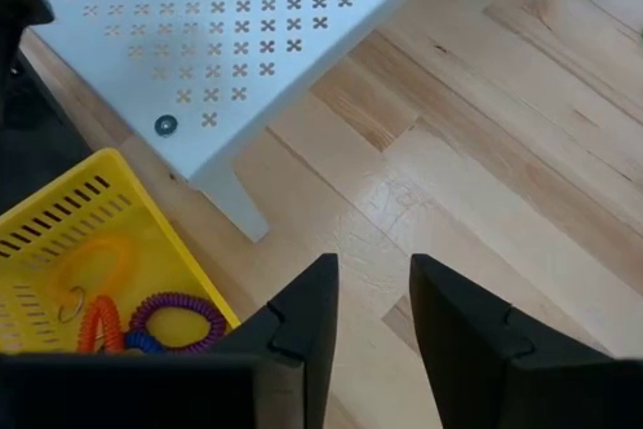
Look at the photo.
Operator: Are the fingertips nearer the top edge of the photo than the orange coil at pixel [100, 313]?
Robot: Yes.
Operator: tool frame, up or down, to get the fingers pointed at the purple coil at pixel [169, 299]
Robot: Down.
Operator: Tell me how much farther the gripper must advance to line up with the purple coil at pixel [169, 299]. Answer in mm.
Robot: 135 mm.
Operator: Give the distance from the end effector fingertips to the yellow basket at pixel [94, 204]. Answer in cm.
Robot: 23.7 cm.
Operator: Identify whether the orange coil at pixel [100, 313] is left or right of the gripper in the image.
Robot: Left.
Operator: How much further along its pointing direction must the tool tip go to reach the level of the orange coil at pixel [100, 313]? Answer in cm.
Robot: 11.7 cm.
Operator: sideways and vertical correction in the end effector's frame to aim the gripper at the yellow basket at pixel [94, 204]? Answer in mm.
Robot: Left 169 mm and down 45 mm.
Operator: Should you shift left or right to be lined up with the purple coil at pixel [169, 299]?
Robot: Left.
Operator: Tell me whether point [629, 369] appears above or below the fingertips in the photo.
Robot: Below.
